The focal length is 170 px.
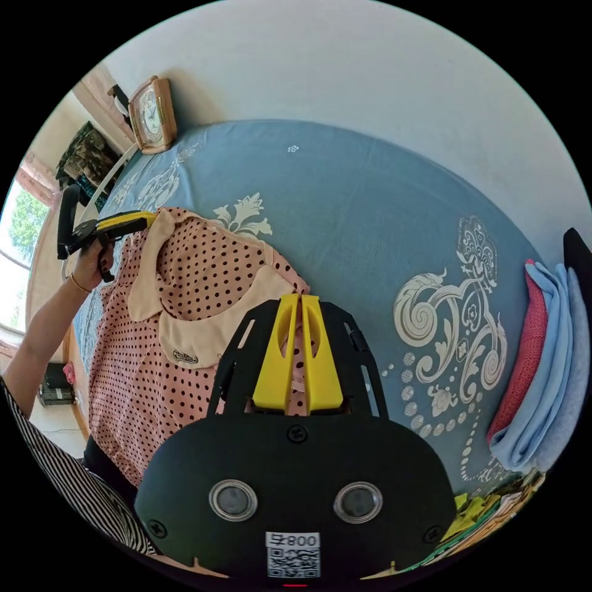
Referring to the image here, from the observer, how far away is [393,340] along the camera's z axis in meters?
0.161

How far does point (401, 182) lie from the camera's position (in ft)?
0.627

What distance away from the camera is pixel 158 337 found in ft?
0.652

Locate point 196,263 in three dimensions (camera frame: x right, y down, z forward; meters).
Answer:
(-0.138, -0.055, 0.216)

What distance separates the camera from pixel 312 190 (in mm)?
210

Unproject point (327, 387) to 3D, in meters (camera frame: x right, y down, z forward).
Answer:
(0.013, 0.035, 0.065)

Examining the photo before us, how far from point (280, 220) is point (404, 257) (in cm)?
16.0

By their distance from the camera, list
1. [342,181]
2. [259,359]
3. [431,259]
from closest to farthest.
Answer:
[259,359] < [431,259] < [342,181]

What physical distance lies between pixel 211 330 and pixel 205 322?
0.013 metres

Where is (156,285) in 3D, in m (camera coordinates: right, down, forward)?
(-0.202, -0.025, 0.206)

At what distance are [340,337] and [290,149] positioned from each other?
32.5 centimetres

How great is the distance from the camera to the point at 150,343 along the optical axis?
0.201 m

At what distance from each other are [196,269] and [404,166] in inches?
14.20

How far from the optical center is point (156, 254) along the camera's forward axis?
221 millimetres

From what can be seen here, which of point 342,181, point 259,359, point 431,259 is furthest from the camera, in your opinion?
point 342,181

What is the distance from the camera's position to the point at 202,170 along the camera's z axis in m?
0.268

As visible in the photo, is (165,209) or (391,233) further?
(165,209)

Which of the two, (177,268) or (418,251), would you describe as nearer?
(418,251)

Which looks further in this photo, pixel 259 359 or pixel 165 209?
pixel 165 209

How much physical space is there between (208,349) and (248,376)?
0.455ft

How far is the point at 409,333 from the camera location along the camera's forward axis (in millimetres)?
159

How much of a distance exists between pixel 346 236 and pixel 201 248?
0.194m

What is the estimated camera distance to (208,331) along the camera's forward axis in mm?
184
